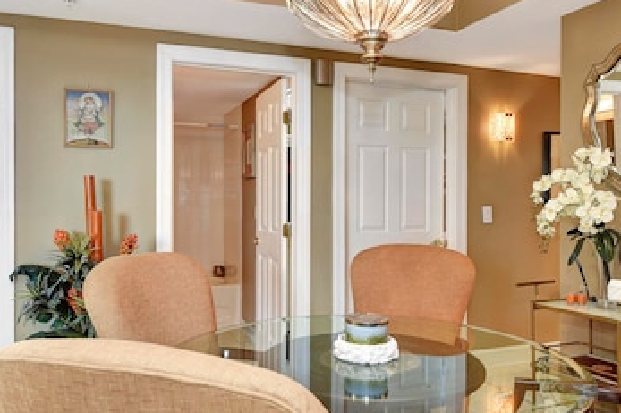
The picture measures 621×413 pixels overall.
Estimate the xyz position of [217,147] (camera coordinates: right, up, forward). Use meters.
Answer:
(-1.20, 0.76, 7.24)

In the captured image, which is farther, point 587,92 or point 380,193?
point 380,193

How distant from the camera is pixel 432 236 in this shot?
13.0 feet

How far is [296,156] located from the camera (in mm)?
3587

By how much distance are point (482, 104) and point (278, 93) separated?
148 centimetres

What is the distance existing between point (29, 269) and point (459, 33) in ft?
8.83

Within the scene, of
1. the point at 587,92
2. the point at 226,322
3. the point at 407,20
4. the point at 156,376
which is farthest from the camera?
the point at 226,322

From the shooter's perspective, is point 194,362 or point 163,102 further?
point 163,102

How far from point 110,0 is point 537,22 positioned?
2.27 metres

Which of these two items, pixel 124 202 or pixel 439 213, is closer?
pixel 124 202

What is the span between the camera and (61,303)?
278 centimetres

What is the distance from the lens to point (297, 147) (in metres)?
3.58

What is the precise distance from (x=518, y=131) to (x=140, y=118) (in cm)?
272

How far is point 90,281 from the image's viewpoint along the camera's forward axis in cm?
185

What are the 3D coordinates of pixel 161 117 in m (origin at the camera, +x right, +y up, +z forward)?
(-0.86, 0.52, 3.27)

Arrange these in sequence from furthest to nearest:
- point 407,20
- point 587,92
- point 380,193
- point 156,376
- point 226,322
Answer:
point 226,322 → point 380,193 → point 587,92 → point 407,20 → point 156,376

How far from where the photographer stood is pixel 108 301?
6.14ft

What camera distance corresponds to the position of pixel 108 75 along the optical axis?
10.5ft

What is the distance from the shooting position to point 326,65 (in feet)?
11.8

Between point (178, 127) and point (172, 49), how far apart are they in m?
3.85

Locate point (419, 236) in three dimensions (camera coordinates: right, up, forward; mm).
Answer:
(768, -217, 3934)

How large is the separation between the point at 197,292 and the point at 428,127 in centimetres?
229

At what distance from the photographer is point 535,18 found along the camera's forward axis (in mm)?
3054
